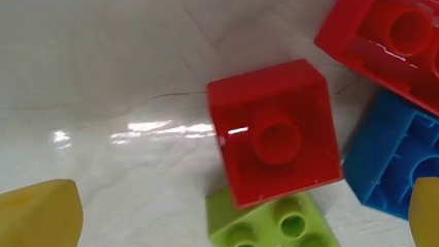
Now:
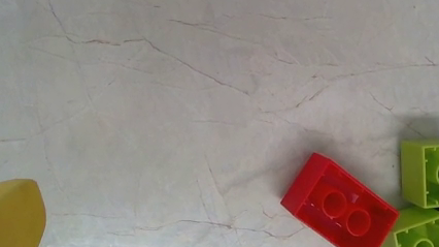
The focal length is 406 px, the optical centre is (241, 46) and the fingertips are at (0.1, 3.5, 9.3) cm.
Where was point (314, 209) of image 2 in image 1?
[372, 46]
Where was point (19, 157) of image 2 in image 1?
out of view
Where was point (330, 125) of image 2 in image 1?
out of view
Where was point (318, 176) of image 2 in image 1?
out of view
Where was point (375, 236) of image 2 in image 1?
out of view
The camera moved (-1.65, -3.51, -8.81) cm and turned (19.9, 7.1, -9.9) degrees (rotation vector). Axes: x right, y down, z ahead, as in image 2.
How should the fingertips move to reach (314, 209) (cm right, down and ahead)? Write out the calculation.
Same point in image 1: (372, 46)
Lens distortion: small
Corrected for the turn = (372, 46) rotated by (-19.9, -7.1, 9.9) degrees = (311, 210)
Disparity in x = 311 − 314 = -3 px, too small to triangulate
Depth ≈ 19.6 cm
Right of the camera = (x − centre x) × depth ÷ focal length = (314 − 241) × 19.6 ÷ 406 = 3.5 cm
Down from the camera = (y − centre y) × depth ÷ focal length = (209 − 46) × 19.6 ÷ 406 = 7.9 cm
Offset = (right, down, depth) − fingertips = (3.5, 7.9, 19.6) − (0.1, 3.5, 9.3) = (3.4, 4.4, 10.3) cm
Between the fingers? no
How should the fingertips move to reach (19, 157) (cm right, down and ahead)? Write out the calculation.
Same point in image 1: out of view, so can't triangulate
Depth ≈ 18.4 cm
Right of the camera ≈ -10.2 cm
Down from the camera ≈ 5.1 cm
Offset = (right, down, depth) − fingertips = (-10.2, 5.1, 18.4) − (0.1, 3.5, 9.3) = (-10.3, 1.6, 9.1) cm
Between the fingers? no
